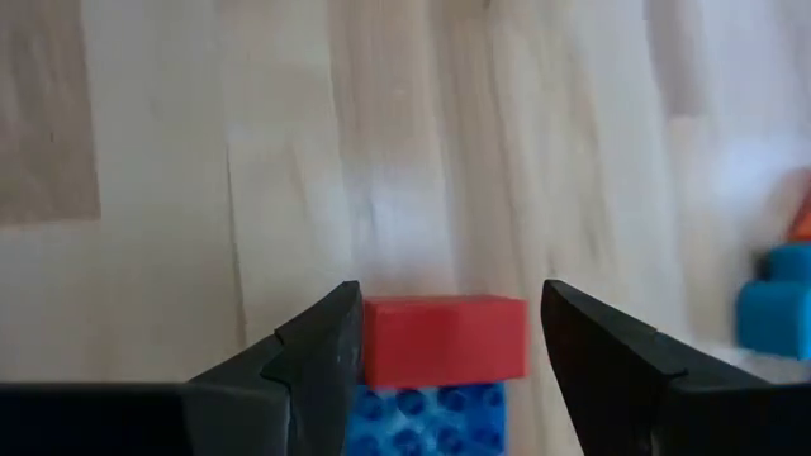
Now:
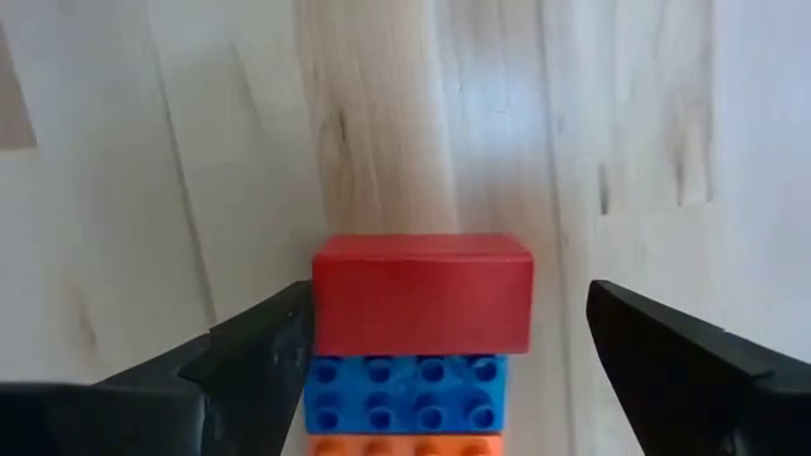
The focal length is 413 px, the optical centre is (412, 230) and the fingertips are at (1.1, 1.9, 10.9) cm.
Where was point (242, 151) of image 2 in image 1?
[291, 231]
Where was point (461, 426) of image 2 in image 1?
[477, 449]
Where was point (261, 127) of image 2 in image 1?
[308, 212]
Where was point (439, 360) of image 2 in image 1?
[458, 392]
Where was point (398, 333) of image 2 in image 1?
[429, 367]
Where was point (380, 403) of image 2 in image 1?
[414, 434]
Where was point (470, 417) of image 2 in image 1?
[482, 440]
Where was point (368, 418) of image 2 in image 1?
[404, 450]
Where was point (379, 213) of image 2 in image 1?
[399, 281]
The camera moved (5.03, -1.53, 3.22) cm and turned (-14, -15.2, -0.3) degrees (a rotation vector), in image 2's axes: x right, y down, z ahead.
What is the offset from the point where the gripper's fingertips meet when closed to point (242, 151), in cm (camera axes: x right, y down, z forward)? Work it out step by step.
In image 1: (291, 231)
Lens distortion: small
Corrected for the turn = (291, 231) rotated by (14, 15.2, 0.3) degrees = (403, 129)
Parallax in x = 403 - 242 = 161 px
Pixels from centre = 403 - 412 = -9 px
Depth = (focal length * move right - pixels from centre * move ahead) / parallax = (413 * 5.03 - (-9) * 3.22) / 161 = (2077.39 - (-28.98)) / 161 = 2106.37 / 161 = 13.1 cm
Right of the camera = (x - centre x) * depth / focal length = (242 - 412) * 13.1 / 413 = -5.4 cm
Down from the camera = (y - centre y) * depth / focal length = (151 - 230) * 13.1 / 413 = -2.5 cm
Offset = (right, down, depth) - fingertips = (-5.4, -2.5, 13.1) - (1.1, 1.9, 10.9) = (-6.5, -4.4, 2.2) cm
Is that point where the fingertips would close? no
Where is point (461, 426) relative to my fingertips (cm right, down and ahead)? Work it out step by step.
In image 1: (477, 449)
Lens distortion: small
Corrected for the turn = (477, 449) rotated by (14, 15.2, 0.3) degrees = (584, 344)
Parallax in x = 584 - 461 = 123 px
Pixels from centre = 584 - 412 = 172 px
Depth = (focal length * move right - pixels from centre * move ahead) / parallax = (413 * 5.03 - 172 * 3.22) / 123 = (2077.39 - 553.84) / 123 = 1523.55 / 123 = 12.4 cm
Right of the camera = (x - centre x) * depth / focal length = (461 - 412) * 12.4 / 413 = 1.5 cm
Down from the camera = (y - centre y) * depth / focal length = (426 - 230) * 12.4 / 413 = 5.9 cm
Offset = (right, down, depth) - fingertips = (1.5, 5.9, 12.4) - (1.1, 1.9, 10.9) = (0.4, 4.0, 1.5) cm
Is that point where the fingertips would close? no
